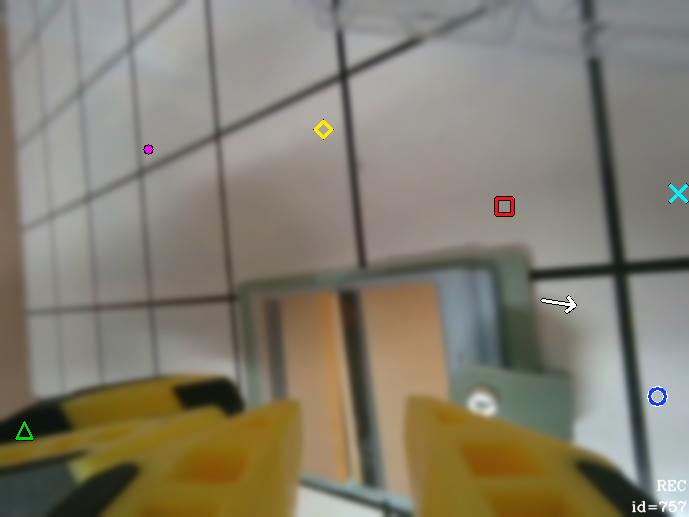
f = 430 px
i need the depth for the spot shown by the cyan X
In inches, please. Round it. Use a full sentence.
The distance between the lens and the spot shown by the cyan X is 5 in.
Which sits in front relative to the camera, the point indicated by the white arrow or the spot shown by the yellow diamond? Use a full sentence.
Between the point indicated by the white arrow and the spot shown by the yellow diamond, the one more in the foreground is the point indicated by the white arrow.
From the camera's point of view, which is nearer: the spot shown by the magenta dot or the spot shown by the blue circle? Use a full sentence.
Checking the spot shown by the magenta dot against the spot shown by the blue circle, the one with less depth is the spot shown by the blue circle.
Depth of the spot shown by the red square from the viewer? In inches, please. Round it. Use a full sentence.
Looking through the camera, the spot shown by the red square is about 6 in away.
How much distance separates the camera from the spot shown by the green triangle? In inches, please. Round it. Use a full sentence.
The estimated depth of the spot shown by the green triangle from the camera is 6 in.
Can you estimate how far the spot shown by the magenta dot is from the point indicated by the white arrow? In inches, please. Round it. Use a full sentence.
Measured in 3D, the distance from the point indicated by the white arrow to the spot shown by the magenta dot is 12 in.
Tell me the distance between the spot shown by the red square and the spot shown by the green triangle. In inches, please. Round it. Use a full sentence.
Going straight from the spot shown by the red square to the spot shown by the green triangle covers 7 in.
